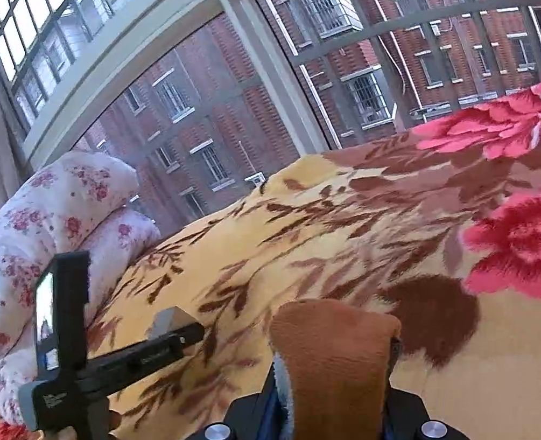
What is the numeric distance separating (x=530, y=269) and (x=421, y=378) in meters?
0.12

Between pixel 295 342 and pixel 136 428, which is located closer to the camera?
pixel 295 342

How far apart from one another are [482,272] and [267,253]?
26.7 cm

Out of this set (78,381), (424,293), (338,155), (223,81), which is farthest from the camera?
(223,81)

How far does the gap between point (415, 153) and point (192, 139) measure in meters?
0.57

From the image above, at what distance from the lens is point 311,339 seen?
0.272 ft

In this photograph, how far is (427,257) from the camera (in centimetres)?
27.0

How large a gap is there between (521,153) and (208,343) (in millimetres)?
444

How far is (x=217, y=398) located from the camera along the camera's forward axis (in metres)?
0.25

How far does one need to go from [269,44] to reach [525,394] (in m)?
0.64

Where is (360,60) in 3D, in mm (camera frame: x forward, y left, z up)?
(613, -167, 340)

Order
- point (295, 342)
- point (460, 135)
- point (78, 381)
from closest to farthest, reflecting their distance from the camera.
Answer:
1. point (295, 342)
2. point (78, 381)
3. point (460, 135)

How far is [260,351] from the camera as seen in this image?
279 mm

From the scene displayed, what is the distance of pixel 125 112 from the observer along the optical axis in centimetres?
78.4

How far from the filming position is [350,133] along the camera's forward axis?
0.68 metres

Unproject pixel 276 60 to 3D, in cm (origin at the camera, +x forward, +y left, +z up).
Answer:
(58.8, 0.0, 31.1)

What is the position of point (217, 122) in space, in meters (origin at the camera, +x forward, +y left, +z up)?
(0.790, 0.135, 0.243)

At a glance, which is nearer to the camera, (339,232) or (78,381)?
(78,381)

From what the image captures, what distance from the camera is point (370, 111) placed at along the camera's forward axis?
0.66 m

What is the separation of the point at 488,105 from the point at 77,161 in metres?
0.84

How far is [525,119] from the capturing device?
0.39 metres

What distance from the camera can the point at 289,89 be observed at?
610mm
